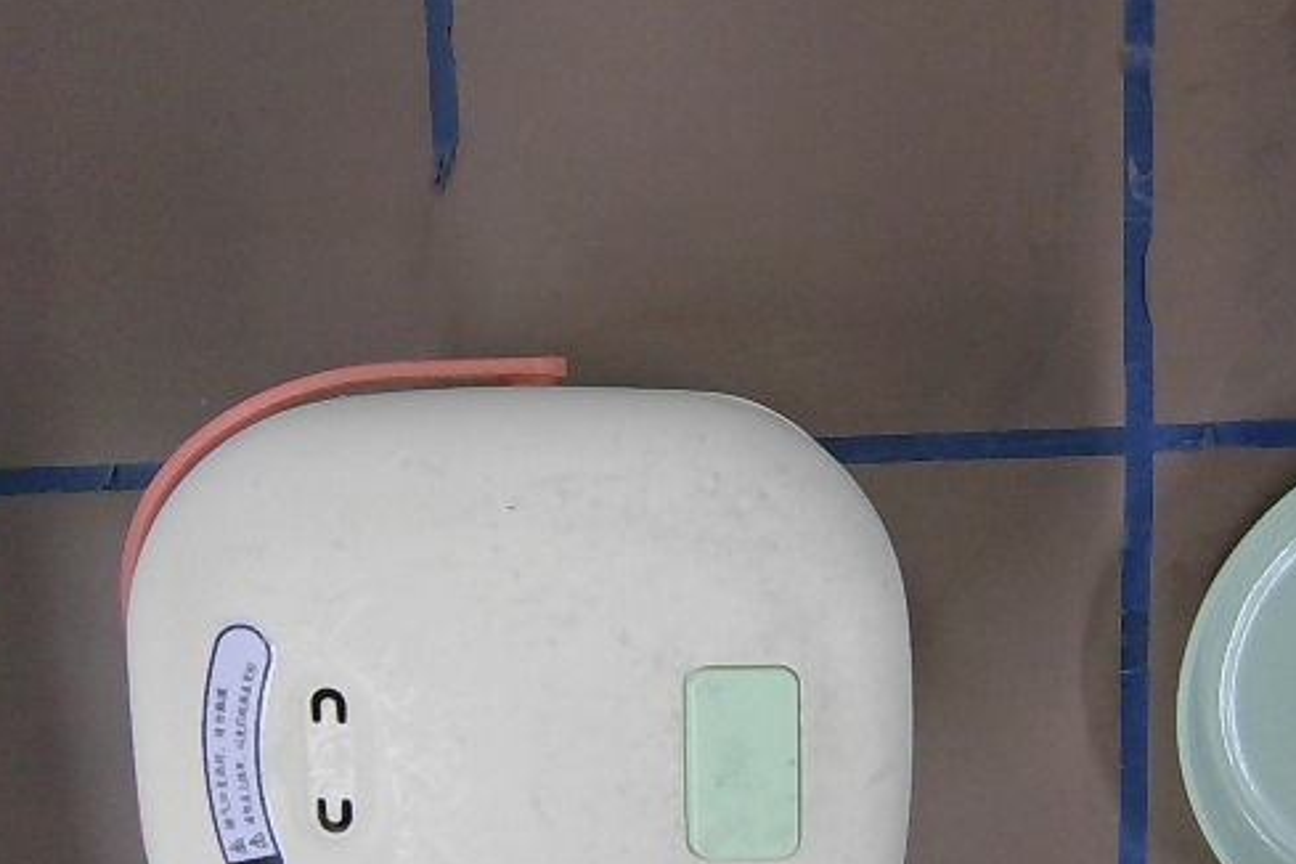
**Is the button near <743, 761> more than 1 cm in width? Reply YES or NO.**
YES

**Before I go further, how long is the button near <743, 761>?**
4.4 cm

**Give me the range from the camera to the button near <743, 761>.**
27.0 cm

